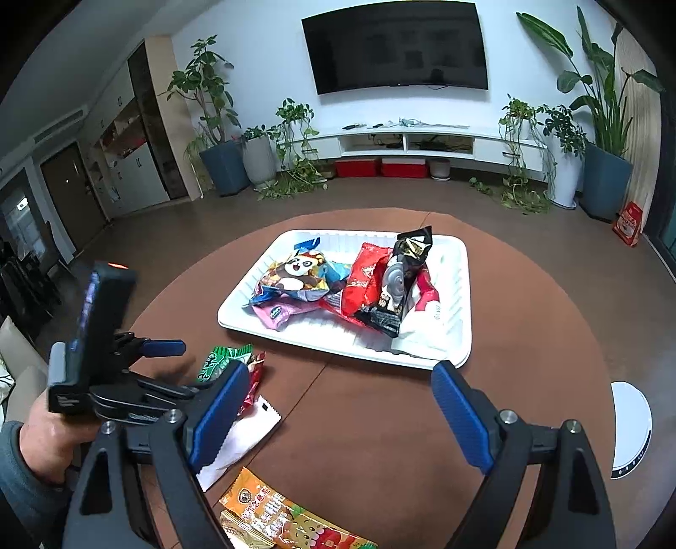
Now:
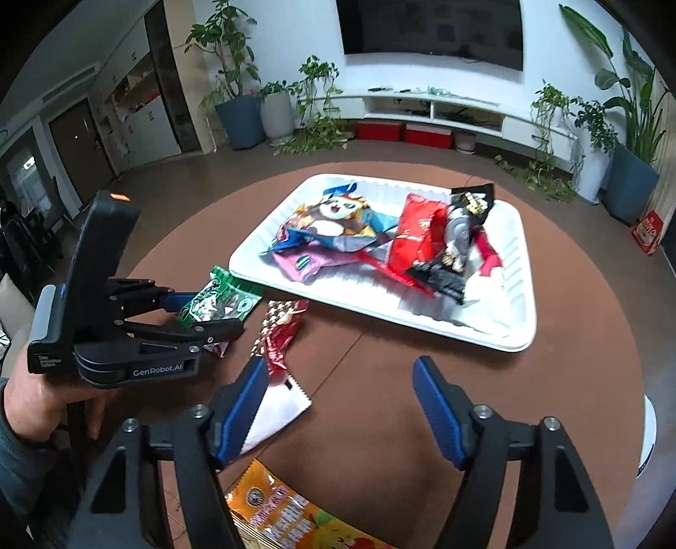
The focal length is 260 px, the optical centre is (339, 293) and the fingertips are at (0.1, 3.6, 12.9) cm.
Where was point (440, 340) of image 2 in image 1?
[385, 367]
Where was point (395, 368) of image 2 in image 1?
[353, 393]
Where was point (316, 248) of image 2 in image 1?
[286, 299]
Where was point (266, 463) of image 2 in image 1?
[253, 470]
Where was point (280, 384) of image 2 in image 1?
[252, 416]
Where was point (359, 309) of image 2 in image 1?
[320, 348]
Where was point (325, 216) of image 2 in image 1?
[289, 273]
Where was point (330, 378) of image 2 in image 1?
[299, 404]
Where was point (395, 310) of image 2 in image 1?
[349, 346]
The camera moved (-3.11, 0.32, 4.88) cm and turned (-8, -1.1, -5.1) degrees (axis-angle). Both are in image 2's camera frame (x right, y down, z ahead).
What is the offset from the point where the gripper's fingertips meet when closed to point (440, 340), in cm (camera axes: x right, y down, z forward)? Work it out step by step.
Match in image 1: (385, 367)
Lens distortion: too large to triangulate
Estimated depth ~ 18.2 cm
Right of the camera ~ 7.6 cm
Down from the camera ~ 3.5 cm
From the fingertips = (right, down, depth) - fingertips = (7.6, 3.5, 18.2) - (0.1, 3.6, 12.9) = (7.5, -0.1, 5.3) cm
If I closed now, would that point be between the fingertips? no
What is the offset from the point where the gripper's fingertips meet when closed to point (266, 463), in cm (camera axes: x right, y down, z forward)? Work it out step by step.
Match in image 1: (253, 470)
Lens distortion: too large to triangulate
Estimated depth ~ 13.7 cm
Right of the camera ~ -4.7 cm
Down from the camera ~ 11.0 cm
From the fingertips = (right, down, depth) - fingertips = (-4.7, 11.0, 13.7) - (0.1, 3.6, 12.9) = (-4.8, 7.4, 0.8) cm
If I closed now, would that point be between the fingertips? no
